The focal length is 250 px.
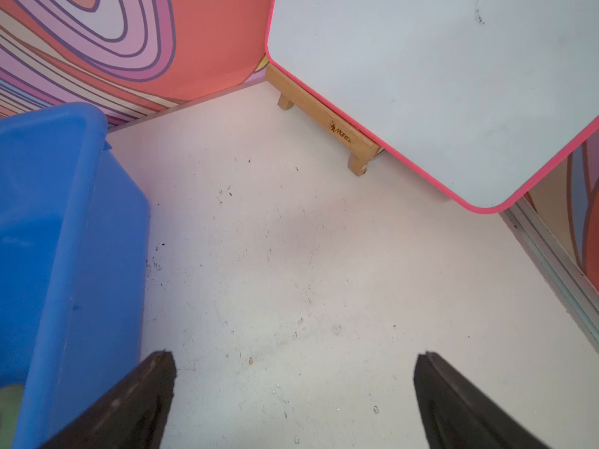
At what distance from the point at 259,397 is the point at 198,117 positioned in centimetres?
37.9

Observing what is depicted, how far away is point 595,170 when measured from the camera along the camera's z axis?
10.02 inches

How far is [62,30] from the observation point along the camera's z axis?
337mm

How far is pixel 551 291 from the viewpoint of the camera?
263 mm

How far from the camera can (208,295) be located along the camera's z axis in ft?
0.963

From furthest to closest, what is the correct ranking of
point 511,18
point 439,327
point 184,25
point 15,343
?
point 184,25 > point 15,343 > point 439,327 > point 511,18

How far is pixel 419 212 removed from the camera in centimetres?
30.8

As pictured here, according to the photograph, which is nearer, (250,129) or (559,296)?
(559,296)

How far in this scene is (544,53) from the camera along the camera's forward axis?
0.591 feet

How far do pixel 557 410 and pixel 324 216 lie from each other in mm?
277

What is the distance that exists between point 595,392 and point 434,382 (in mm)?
282

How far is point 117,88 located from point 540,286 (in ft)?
2.067

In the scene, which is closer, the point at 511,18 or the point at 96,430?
the point at 96,430

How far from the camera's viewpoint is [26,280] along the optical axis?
0.322 metres

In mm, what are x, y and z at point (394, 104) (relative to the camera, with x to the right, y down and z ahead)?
(99, -116, 260)

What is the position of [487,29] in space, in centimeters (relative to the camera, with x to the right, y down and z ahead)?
(14.7, -14.2, 19.6)

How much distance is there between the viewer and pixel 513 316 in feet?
0.844

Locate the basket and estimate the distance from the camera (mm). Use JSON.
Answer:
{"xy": [80, 232], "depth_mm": 196}
